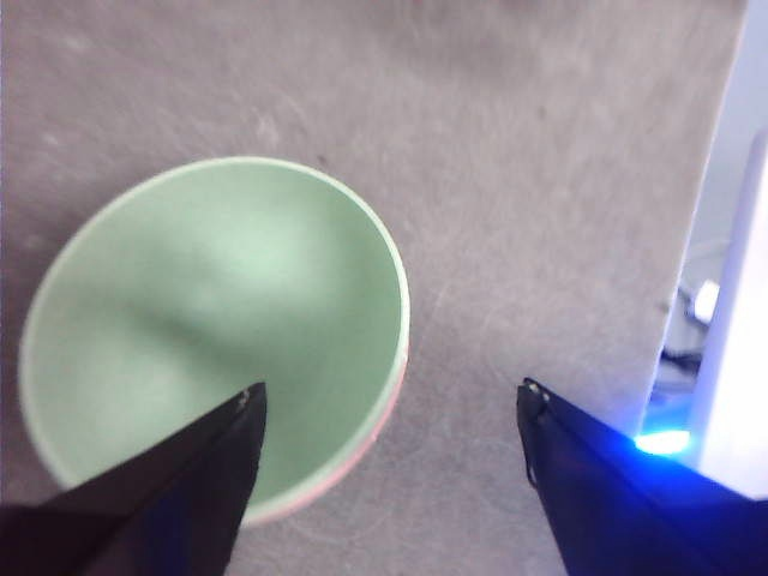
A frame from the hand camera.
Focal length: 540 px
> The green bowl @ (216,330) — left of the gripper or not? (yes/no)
Yes.
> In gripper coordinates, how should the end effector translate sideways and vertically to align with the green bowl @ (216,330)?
Left by 9.3 centimeters / down by 5.0 centimeters.
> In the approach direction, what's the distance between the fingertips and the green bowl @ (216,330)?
About 14.7 centimeters.
